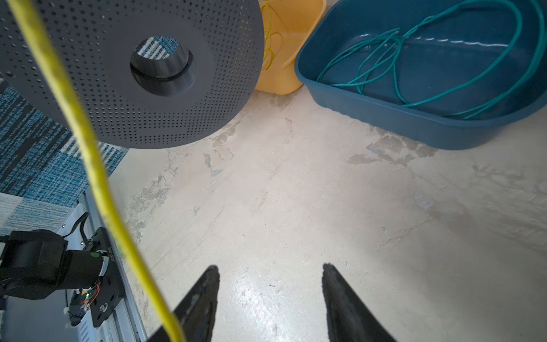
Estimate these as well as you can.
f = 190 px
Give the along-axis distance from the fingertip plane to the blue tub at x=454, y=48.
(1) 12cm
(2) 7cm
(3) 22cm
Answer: (3)
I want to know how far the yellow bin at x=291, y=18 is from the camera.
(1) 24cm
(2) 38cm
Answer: (2)
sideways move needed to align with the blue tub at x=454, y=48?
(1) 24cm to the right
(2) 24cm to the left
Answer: (1)
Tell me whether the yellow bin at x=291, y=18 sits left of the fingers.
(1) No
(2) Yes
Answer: (1)
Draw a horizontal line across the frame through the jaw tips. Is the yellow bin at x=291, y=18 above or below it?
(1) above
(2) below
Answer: (1)
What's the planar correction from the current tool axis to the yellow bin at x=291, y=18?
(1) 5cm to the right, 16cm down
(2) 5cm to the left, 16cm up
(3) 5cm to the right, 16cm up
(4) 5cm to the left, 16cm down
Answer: (3)
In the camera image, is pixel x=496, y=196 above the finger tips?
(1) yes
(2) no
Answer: (1)
